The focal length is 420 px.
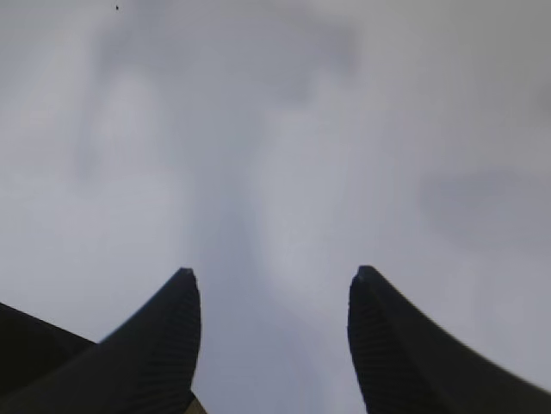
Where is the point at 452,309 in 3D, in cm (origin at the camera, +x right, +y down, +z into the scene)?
(12.7, 8.6, 30.8)

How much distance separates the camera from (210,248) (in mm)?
291

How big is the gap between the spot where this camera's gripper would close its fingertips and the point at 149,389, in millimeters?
51

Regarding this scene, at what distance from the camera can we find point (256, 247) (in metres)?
0.293

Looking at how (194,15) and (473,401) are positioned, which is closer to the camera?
(473,401)

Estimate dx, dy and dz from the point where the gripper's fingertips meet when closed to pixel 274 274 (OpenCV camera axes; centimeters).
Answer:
(-0.1, 3.3, 17.5)

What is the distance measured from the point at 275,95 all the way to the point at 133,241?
0.450ft

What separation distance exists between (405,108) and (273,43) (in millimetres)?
98

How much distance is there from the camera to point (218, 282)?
29.5cm

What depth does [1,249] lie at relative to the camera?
0.282 meters

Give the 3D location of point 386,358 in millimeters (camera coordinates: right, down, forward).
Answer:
(23, 35, 89)

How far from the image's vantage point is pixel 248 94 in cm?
27.9

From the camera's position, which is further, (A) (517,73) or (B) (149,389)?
(A) (517,73)

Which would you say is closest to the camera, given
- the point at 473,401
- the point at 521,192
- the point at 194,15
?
the point at 473,401

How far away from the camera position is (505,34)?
0.285m

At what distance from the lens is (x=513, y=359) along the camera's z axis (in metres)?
0.317

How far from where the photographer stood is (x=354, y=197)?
0.961ft

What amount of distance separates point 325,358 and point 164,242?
0.466 feet

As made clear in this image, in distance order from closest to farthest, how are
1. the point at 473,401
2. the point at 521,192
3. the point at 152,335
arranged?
the point at 473,401, the point at 152,335, the point at 521,192

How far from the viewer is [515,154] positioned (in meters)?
0.296

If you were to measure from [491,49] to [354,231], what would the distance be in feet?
0.500

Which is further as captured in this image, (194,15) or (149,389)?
(194,15)

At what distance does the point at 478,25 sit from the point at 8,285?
1.174 feet

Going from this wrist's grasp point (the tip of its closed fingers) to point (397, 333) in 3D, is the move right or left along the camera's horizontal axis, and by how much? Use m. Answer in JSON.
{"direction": "right", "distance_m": 0.025}

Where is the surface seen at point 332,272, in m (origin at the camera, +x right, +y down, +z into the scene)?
(0.039, 0.058, 0.299)

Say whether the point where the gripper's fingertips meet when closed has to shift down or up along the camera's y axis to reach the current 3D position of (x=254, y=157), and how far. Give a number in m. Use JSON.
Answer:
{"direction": "up", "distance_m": 0.048}

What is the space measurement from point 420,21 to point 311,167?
0.391ft
